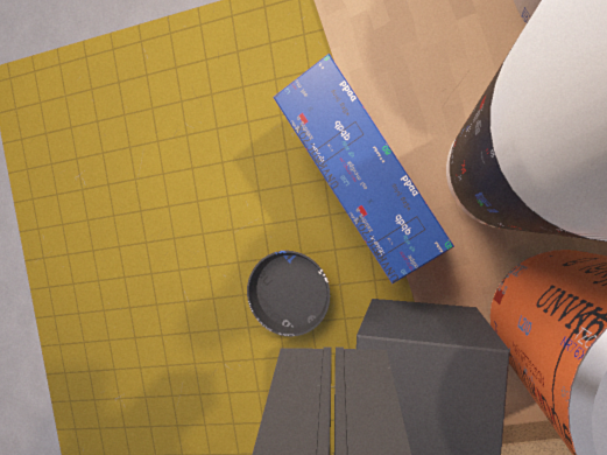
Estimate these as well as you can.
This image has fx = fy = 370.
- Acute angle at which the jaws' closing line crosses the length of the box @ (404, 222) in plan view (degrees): 56 degrees
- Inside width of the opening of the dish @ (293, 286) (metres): 0.051 meters
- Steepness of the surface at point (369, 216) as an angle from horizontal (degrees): 0 degrees
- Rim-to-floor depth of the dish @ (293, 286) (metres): 0.007 meters
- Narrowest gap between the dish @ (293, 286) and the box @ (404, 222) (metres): 0.036 meters
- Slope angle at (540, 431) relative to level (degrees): 90 degrees
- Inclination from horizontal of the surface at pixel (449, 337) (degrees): 90 degrees
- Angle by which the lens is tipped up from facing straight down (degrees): 16 degrees
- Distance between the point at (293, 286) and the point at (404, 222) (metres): 0.092 meters
